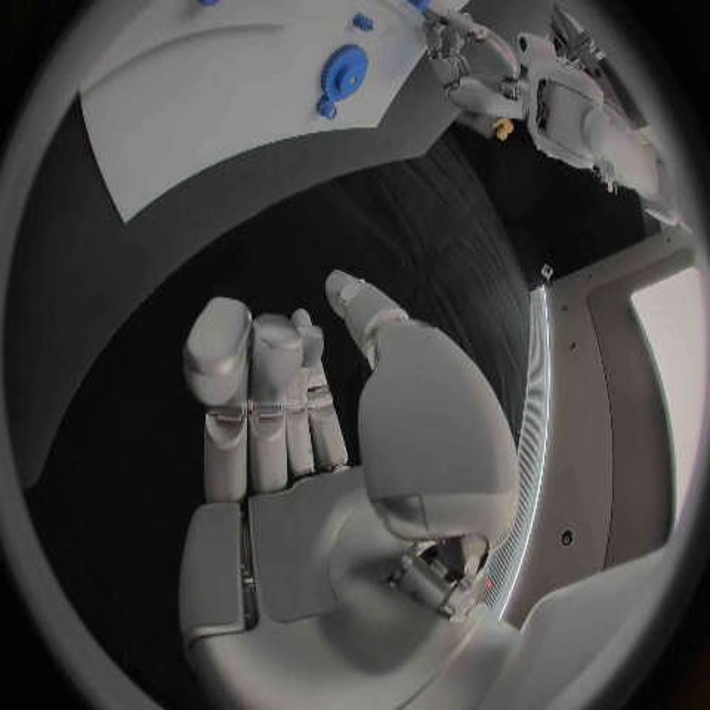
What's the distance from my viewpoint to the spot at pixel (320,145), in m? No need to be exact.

0.24 m

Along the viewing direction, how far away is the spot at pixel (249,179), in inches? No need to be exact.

8 in

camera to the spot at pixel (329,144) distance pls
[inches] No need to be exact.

10 in

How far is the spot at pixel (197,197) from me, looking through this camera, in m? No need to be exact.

0.15 m

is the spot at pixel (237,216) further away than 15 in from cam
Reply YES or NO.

NO

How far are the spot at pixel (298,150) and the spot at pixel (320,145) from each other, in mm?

46 mm

